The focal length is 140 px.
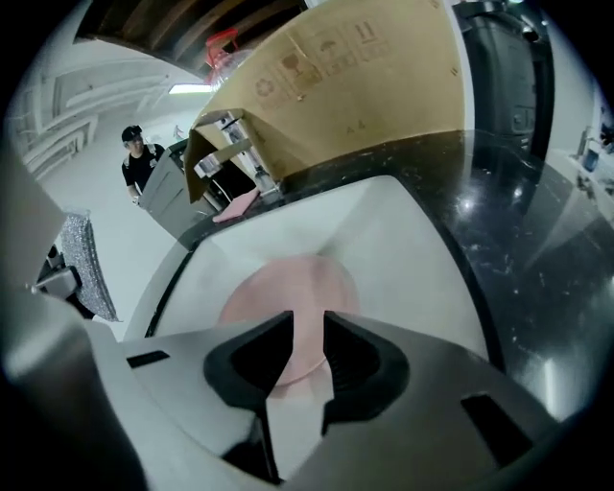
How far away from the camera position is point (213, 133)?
0.23 metres

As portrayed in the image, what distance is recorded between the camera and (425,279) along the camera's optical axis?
0.257 ft

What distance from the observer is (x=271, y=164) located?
0.947 feet

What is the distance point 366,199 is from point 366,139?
16.8 cm

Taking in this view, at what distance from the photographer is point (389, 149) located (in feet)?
0.69

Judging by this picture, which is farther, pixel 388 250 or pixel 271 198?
pixel 271 198

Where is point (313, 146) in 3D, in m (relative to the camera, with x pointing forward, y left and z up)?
(0.257, -0.009, 0.190)

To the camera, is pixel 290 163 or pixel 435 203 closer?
pixel 435 203

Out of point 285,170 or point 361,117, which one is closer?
point 361,117

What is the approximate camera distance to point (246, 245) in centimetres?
22.5

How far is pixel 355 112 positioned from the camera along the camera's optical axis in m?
0.20

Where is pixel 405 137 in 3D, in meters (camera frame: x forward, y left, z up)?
(0.215, -0.188, 0.204)

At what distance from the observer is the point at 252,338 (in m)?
0.06

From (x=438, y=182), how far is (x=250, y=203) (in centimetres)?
31.2

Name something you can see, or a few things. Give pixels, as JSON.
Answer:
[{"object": "plate", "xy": [289, 289]}]

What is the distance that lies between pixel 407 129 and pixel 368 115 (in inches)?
3.24

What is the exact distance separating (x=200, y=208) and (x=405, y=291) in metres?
0.75

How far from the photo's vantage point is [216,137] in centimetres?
24.2
